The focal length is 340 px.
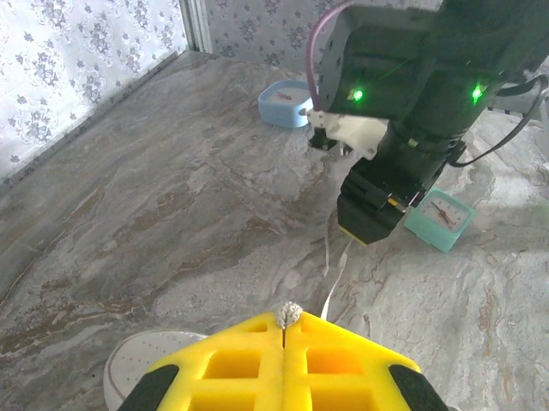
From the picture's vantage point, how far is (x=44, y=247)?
409 mm

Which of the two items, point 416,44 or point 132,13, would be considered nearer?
point 416,44

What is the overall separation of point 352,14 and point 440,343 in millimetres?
306

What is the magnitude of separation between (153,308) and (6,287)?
0.174 meters

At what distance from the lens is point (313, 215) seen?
1.441 feet

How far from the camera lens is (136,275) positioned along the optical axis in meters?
0.383

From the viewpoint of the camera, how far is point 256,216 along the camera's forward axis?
0.439m

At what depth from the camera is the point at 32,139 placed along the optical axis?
20.12 inches

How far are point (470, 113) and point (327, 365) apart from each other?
0.768 feet

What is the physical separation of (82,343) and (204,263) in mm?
144

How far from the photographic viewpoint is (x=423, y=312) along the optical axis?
0.352 meters

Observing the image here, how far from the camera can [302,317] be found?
86mm

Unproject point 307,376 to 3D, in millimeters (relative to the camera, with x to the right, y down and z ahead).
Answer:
(5, 31, 61)

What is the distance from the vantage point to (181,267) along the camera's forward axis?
1.278 ft

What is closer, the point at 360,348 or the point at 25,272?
the point at 360,348

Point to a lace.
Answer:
[288, 312]

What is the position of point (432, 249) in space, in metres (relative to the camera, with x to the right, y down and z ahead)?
(0.186, 0.053, 0.404)

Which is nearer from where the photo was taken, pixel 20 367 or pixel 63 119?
pixel 20 367
